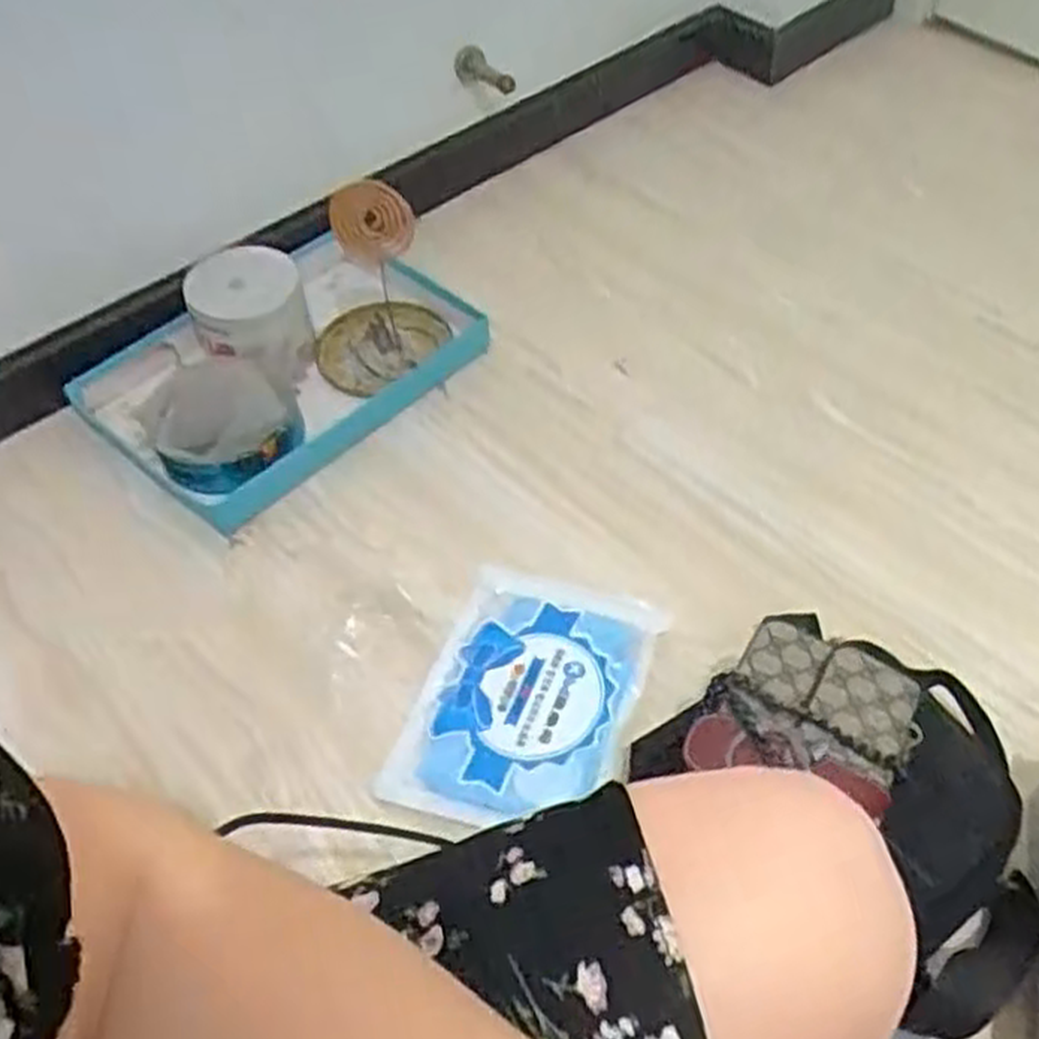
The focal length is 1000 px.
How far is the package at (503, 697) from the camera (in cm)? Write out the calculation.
Edge pixels: (561, 582), (471, 826)
Real span: about 20.7 cm
Apparent span = sqrt((561 - 471)^2 + (826 - 582)^2) = 260 px
Distance = focal length * real span / apparent span = 1000 * 20.7 / 260 = 79.6 cm
